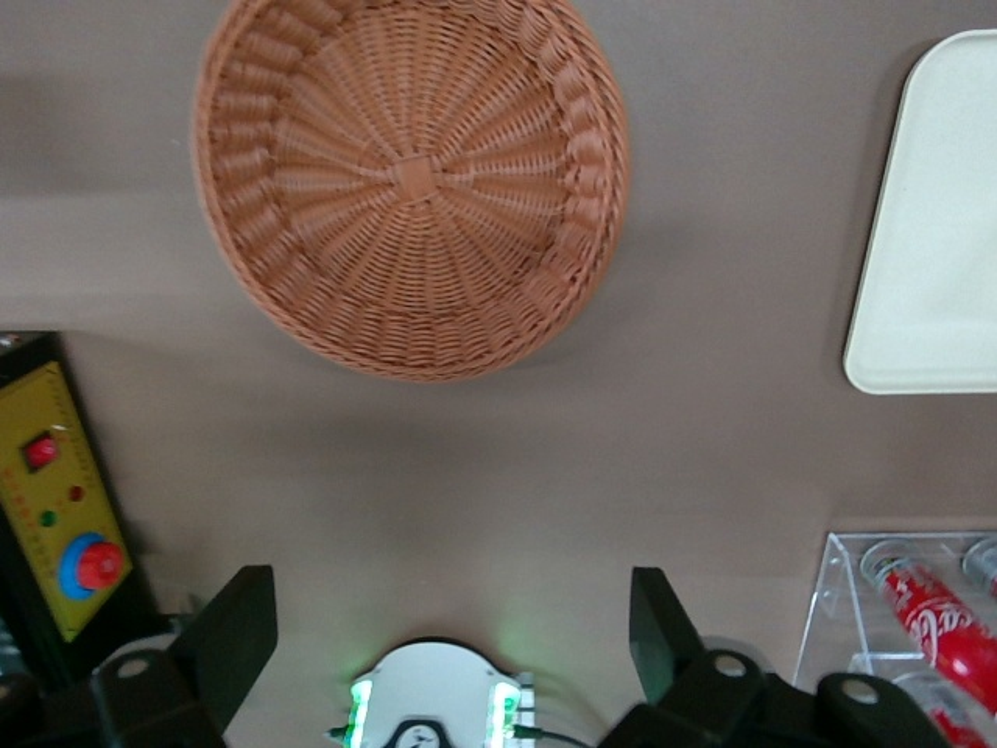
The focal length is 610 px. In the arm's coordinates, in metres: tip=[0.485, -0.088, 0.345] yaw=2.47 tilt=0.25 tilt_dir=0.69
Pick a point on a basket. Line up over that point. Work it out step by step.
Basket: at (413, 178)
Spot straight below the gripper: (507, 276)
Error right in the image ≈ -0.068 m
Error up in the image ≈ 0.073 m
Image right, in the arm's axes = (cos(yaw), sin(yaw)) = (cos(2.47), sin(2.47)) = (-0.783, 0.622)
Image up, in the arm's axes = (-sin(yaw), cos(yaw)) = (-0.622, -0.783)
Move = error right × image right + error up × image up = -0.068 × (-0.783, 0.622) + 0.073 × (-0.622, -0.783) = (0.008, -0.099) m
Goal = tip + move = (0.485, -0.088) + (0.008, -0.099) = (0.493, -0.187) m
Length of the move = √(0.008² + (-0.099)²) = 0.099 m
Lined up before moving (within 0.02 m)? 0.099 ≥ 0.02, so no
